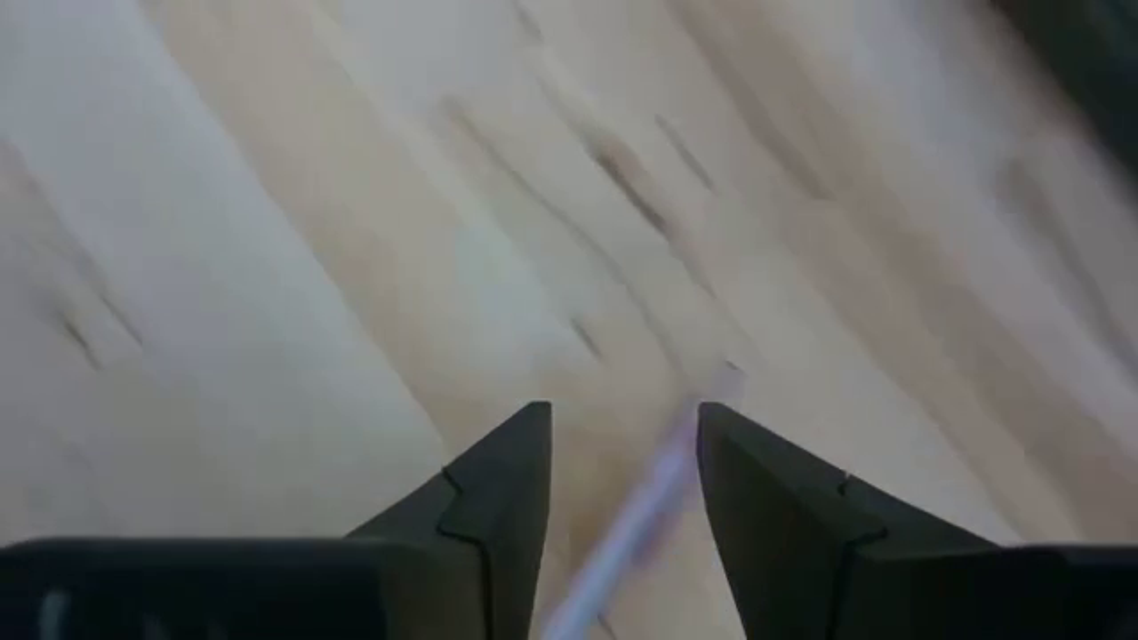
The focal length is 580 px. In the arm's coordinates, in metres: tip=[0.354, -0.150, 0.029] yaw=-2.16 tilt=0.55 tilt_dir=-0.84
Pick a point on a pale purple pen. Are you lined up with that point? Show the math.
Pale purple pen: pixel (658, 496)
Spot straight below the gripper: (589, 421)
Offset right in the picture ≈ 0.019 m
Offset up in the picture ≈ -0.019 m
Picture right, in the arm's axes = (cos(yaw), sin(yaw)) = (cos(-2.16), sin(-2.16)) = (-0.556, -0.831)
Picture up, in the arm's axes = (-sin(yaw), cos(yaw)) = (0.831, -0.556)
Move = offset right * picture right + offset up * picture up = 0.019 * (-0.556, -0.831) + (-0.019) * (0.831, -0.556) = (-0.026, -0.005) m
Goal = tip + move = (0.354, -0.150) + (-0.026, -0.005) = (0.328, -0.155) m
Length of the move = sqrt((-0.026)^2 + (-0.005)^2) = 0.026 m
Lined up (within 0.02 m)? 0.026 >= 0.02, so no
